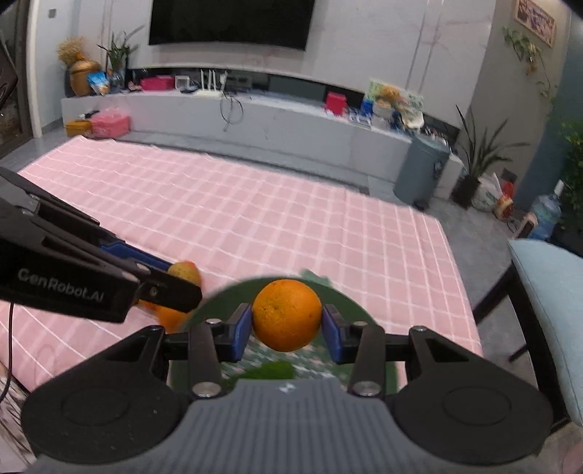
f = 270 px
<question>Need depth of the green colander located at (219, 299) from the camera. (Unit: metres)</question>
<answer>approximately 0.249 m</answer>
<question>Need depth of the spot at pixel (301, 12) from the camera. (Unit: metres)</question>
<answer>approximately 1.241 m</answer>
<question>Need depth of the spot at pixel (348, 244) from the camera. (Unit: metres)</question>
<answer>approximately 0.465 m</answer>
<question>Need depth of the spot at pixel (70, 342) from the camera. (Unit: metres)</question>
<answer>approximately 0.243 m</answer>
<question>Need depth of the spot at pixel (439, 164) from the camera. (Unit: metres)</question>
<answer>approximately 1.301 m</answer>
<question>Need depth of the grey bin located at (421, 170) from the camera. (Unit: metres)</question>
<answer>approximately 1.358 m</answer>
